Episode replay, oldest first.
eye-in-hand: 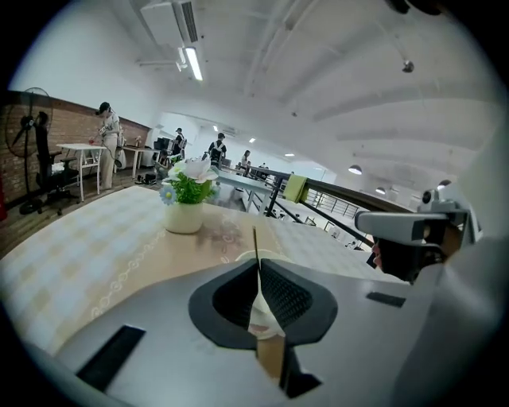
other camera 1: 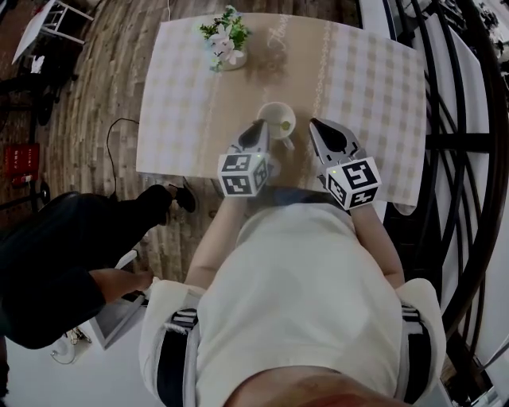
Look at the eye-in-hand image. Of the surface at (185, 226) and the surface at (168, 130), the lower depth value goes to the surface at (185, 226).
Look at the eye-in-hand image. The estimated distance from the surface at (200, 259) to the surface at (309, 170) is 5.83 meters.
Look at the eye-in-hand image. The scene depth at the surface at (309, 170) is 5.17 meters.
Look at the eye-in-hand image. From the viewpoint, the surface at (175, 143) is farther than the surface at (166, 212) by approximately 3.79 meters.
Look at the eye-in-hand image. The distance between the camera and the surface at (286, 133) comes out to 3.94 meters.
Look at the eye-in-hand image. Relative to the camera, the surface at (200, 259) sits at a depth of 0.21 meters.
